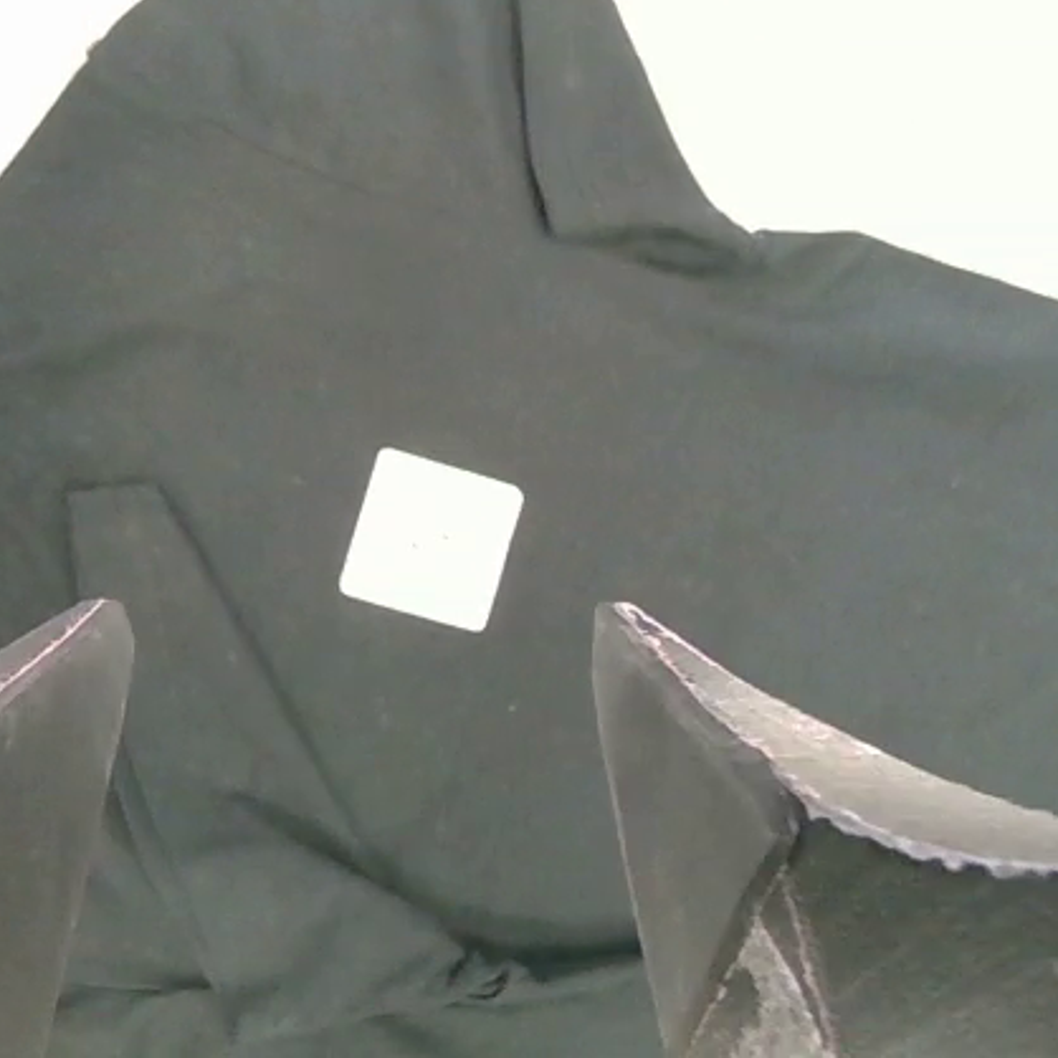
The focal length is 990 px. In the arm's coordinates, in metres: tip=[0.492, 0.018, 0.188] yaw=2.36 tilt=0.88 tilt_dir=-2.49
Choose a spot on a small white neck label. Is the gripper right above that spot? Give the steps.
Small white neck label: at (436, 525)
Spot straight below the gripper: (284, 546)
Offset right in the image ≈ 0.051 m
Offset up in the image ≈ 0.007 m
Image right, in the arm's axes = (cos(yaw), sin(yaw)) = (cos(2.36), sin(2.36)) = (-0.710, 0.704)
Image up, in the arm's axes = (-sin(yaw), cos(yaw)) = (-0.704, -0.710)
Move = offset right * image right + offset up * image up = 0.051 * (-0.710, 0.704) + 0.007 * (-0.704, -0.710) = (-0.041, 0.031) m
Goal = tip + move = (0.492, 0.018) + (-0.041, 0.031) = (0.451, 0.049) m
Length of the move = sqrt((-0.041)^2 + 0.031^2) = 0.051 m
Lined up (within 0.02 m)? 0.051 >= 0.02, so no
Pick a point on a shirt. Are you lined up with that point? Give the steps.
Shirt: at (358, 198)
Spot straight below the gripper: (284, 546)
Offset right in the image ≈ 0.023 m
Offset up in the image ≈ 0.114 m
Image right, in the arm's axes = (cos(yaw), sin(yaw)) = (cos(2.36), sin(2.36)) = (-0.710, 0.704)
Image up, in the arm's axes = (-sin(yaw), cos(yaw)) = (-0.704, -0.710)
Move = offset right * image right + offset up * image up = 0.023 * (-0.710, 0.704) + 0.114 * (-0.704, -0.710) = (-0.097, -0.065) m
Goal = tip + move = (0.492, 0.018) + (-0.097, -0.065) = (0.395, -0.047) m
Length of the move = sqrt((-0.097)^2 + (-0.065)^2) = 0.117 m
Lined up (within 0.02 m)? 0.117 >= 0.02, so no
